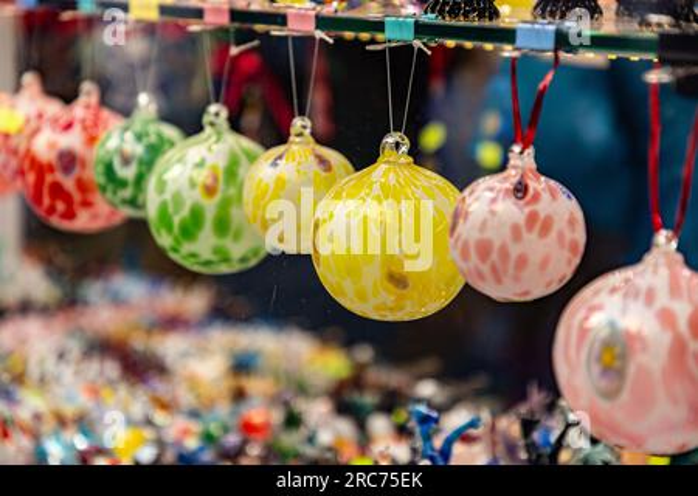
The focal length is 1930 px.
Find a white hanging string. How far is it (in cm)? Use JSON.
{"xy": [388, 84], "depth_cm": 112.9}
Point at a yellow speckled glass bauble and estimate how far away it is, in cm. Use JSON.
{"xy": [388, 239], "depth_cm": 99.3}
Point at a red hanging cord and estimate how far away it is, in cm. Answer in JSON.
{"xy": [535, 109], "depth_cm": 98.3}
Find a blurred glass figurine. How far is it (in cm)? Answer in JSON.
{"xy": [428, 430], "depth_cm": 123.7}
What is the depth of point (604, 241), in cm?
141.7
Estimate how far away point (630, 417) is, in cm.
89.6
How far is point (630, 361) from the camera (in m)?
0.89
